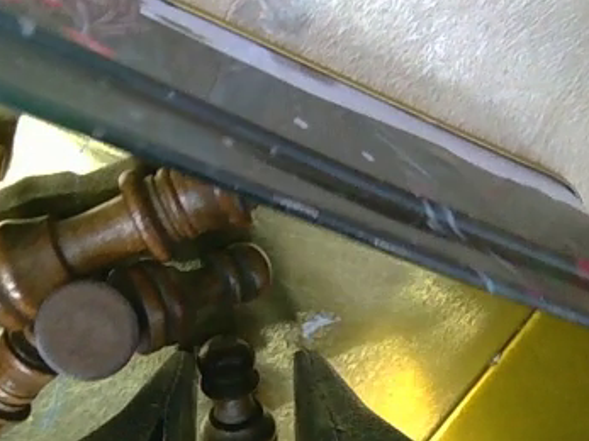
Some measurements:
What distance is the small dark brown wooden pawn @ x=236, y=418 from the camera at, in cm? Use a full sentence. In this image, the depth of the small dark brown wooden pawn @ x=236, y=418 is roughly 14.2cm.
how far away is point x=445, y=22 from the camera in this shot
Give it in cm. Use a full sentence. The depth of point x=445, y=22 is 13.0cm.
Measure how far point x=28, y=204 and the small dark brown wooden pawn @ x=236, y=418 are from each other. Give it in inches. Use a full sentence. The estimated distance from the small dark brown wooden pawn @ x=236, y=418 to point x=28, y=204 is 2.2in.
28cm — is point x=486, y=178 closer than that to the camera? yep
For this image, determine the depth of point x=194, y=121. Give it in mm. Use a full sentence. In this image, the depth of point x=194, y=121 is roughly 77mm.
